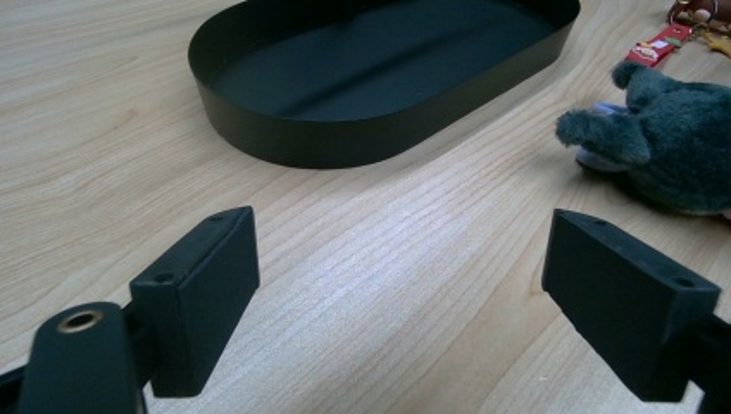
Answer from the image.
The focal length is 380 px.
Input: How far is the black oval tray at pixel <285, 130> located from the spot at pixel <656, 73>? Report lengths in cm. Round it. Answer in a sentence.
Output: Taking depth into account, the black oval tray at pixel <285, 130> and the spot at pixel <656, 73> are 21 centimetres apart.
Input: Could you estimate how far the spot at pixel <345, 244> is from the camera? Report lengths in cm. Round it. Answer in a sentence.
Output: From where the picture was taken, the spot at pixel <345, 244> is about 16 centimetres away.
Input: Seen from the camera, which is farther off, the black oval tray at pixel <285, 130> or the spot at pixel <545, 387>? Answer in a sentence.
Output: Depth comparison of the black oval tray at pixel <285, 130> and the spot at pixel <545, 387>: the farther is the black oval tray at pixel <285, 130>.
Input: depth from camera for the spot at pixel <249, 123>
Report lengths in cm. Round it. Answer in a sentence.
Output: The depth of the spot at pixel <249, 123> is 18 centimetres.
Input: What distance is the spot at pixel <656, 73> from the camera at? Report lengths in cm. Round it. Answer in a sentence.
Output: Along the camera's viewing axis, the spot at pixel <656, 73> is 21 centimetres out.
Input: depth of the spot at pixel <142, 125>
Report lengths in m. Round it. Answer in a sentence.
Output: The camera sees the spot at pixel <142, 125> at a depth of 0.21 metres.
